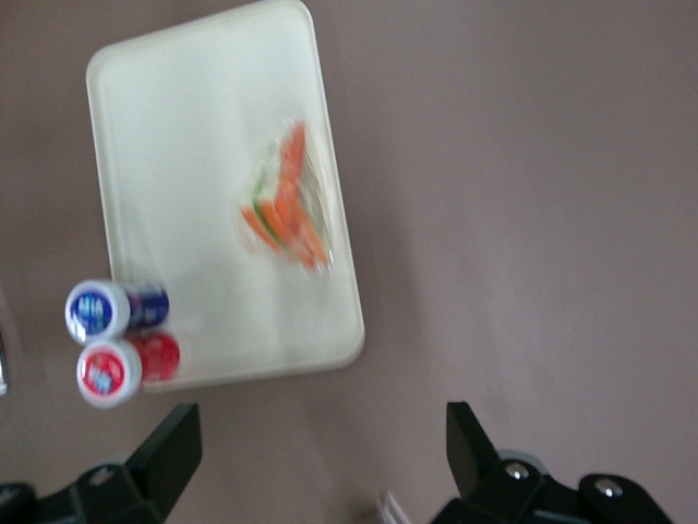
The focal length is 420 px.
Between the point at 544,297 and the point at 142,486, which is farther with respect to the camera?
the point at 544,297

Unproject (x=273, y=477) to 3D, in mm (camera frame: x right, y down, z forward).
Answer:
(-83, 221, 430)

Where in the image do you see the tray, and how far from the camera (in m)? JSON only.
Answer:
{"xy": [187, 131], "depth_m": 0.456}

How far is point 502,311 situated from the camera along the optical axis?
1.304ft

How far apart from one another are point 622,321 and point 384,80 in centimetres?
32.3

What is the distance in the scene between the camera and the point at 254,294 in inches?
17.21

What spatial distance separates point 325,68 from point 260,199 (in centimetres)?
18.4

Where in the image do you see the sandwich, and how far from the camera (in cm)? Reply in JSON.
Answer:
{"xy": [286, 201], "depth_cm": 34.2}

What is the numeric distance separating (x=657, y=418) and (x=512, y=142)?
0.283 meters

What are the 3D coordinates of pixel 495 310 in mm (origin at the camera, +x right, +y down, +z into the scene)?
(135, 46, 399)

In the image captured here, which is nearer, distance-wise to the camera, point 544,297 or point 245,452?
point 544,297

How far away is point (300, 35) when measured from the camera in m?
0.438

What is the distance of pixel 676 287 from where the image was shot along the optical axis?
37.3 centimetres

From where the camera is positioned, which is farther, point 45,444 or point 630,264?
point 45,444

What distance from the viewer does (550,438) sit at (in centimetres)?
38.7

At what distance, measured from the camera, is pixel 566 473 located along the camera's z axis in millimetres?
384

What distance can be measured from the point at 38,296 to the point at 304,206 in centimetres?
35.1

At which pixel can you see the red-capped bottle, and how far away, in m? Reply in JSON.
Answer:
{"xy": [110, 374], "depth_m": 0.373}

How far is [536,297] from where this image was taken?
39.3cm

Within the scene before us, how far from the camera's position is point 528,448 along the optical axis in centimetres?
39.0
